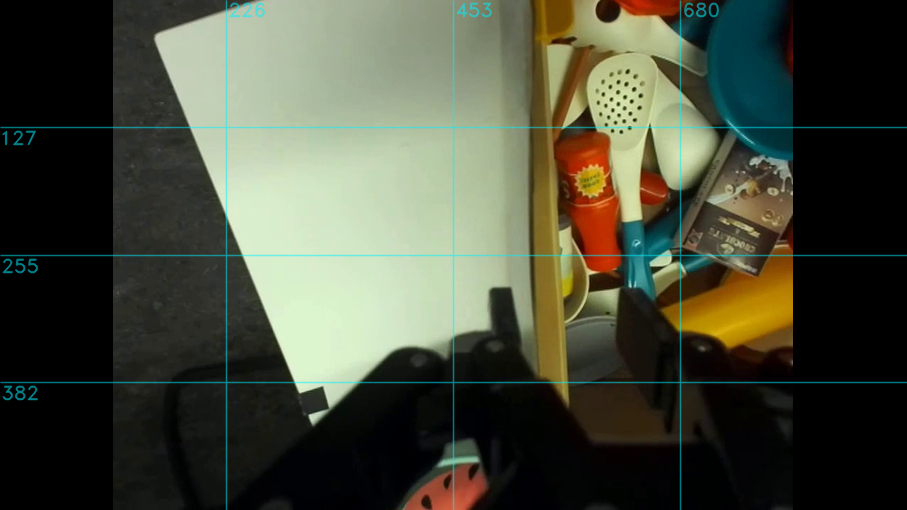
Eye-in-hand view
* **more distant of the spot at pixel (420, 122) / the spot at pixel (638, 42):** The spot at pixel (420, 122).
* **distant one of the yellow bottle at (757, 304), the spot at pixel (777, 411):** The yellow bottle at (757, 304).
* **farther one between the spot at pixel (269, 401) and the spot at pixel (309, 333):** The spot at pixel (269, 401).
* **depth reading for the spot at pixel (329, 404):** 0.371 meters.
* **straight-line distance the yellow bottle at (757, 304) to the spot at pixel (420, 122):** 0.224 meters.
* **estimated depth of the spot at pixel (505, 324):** 0.139 meters.
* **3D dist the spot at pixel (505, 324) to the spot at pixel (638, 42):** 0.207 meters.
